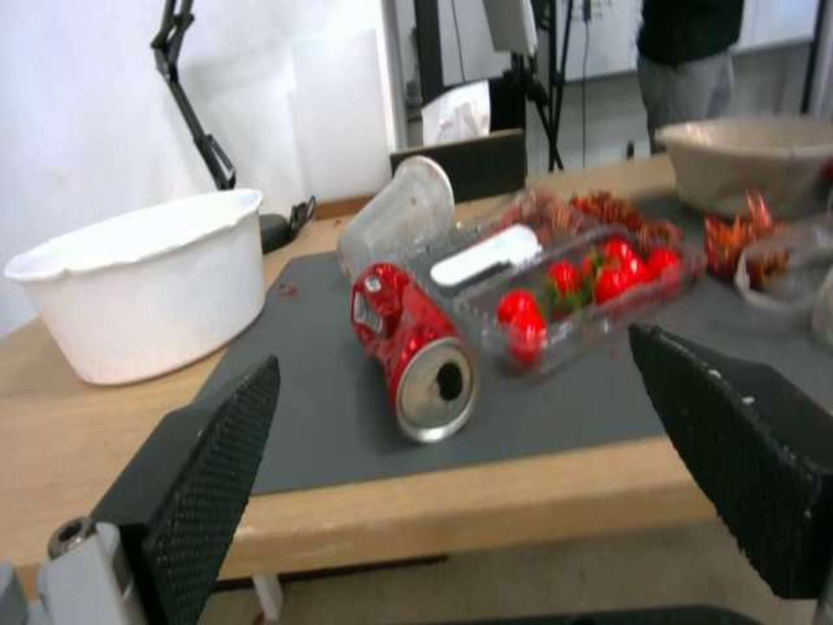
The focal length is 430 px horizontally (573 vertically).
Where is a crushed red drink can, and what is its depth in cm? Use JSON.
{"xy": [403, 328], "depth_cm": 26.1}
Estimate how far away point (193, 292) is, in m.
0.376
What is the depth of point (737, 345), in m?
0.295
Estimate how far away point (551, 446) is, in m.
0.246
